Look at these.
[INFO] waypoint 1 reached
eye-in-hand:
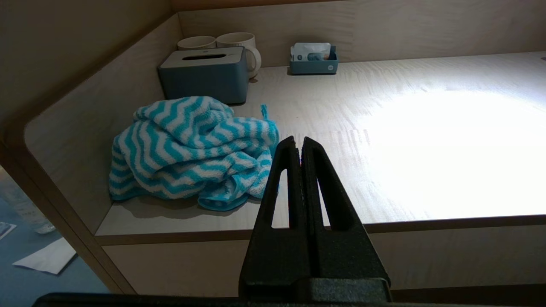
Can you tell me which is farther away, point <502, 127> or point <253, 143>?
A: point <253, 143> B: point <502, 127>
B
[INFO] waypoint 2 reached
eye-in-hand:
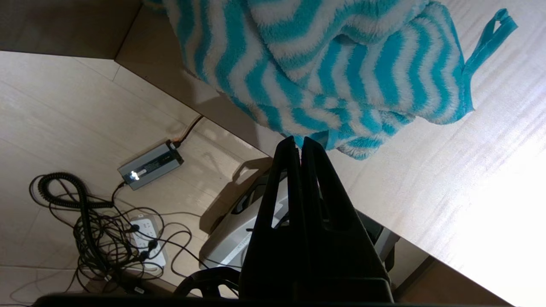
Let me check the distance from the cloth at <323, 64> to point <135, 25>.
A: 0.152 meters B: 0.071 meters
A
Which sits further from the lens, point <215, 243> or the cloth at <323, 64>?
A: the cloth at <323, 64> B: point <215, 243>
B
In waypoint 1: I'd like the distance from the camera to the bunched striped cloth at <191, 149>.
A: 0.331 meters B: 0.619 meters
A
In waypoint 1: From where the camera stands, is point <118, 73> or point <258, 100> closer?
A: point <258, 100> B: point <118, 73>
B
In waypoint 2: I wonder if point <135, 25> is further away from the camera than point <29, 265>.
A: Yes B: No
B
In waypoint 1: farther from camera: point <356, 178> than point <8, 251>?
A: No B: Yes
A
